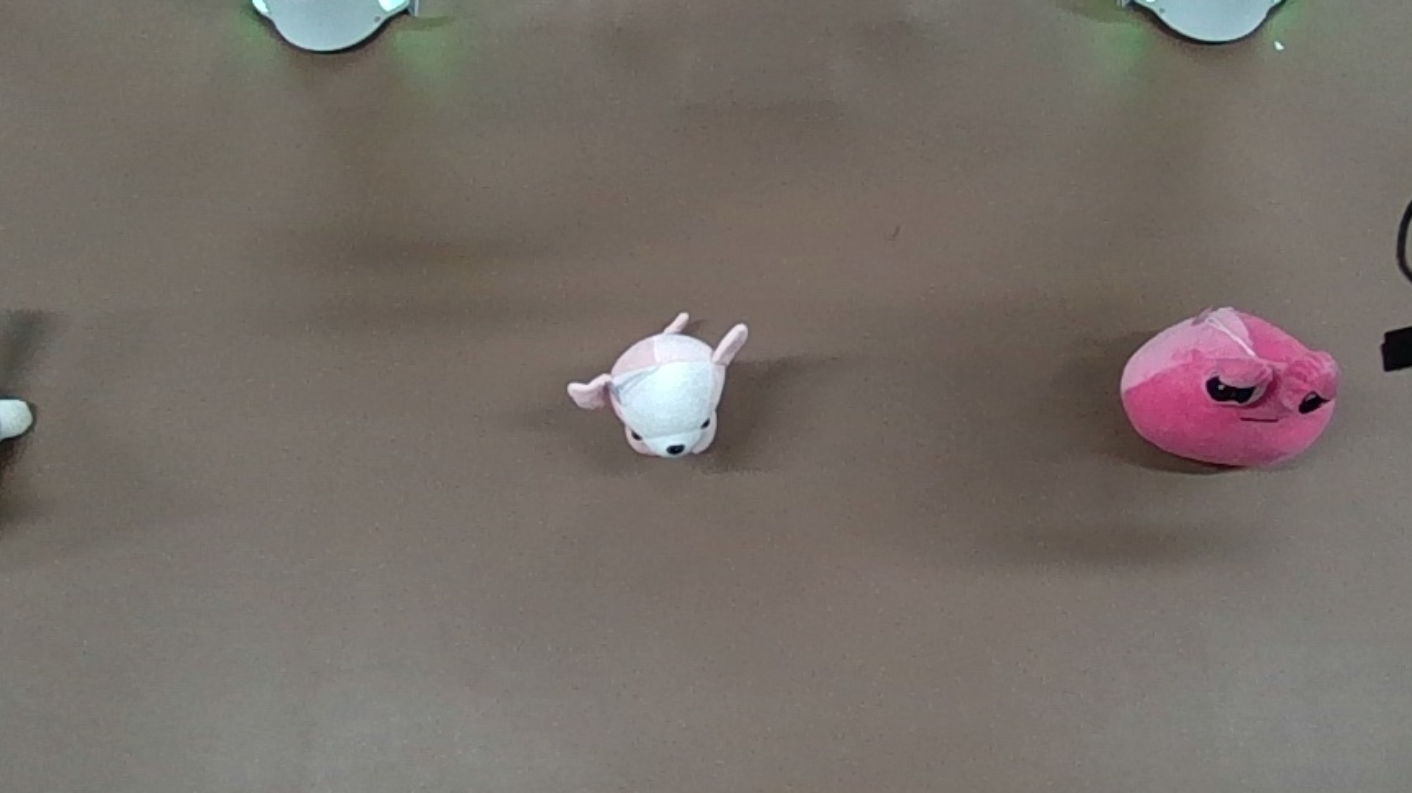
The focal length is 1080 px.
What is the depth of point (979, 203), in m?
1.206
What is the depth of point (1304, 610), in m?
1.041
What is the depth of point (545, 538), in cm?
108.4
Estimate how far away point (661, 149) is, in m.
1.237
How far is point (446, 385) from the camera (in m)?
1.140
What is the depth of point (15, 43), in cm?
130.8
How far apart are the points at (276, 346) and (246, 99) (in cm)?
32.5
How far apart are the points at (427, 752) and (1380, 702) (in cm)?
89.3
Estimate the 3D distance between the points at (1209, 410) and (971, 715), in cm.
35.7
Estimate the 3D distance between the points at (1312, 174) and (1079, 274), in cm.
29.6
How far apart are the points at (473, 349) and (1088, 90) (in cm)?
76.1
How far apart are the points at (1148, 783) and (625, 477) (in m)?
0.574
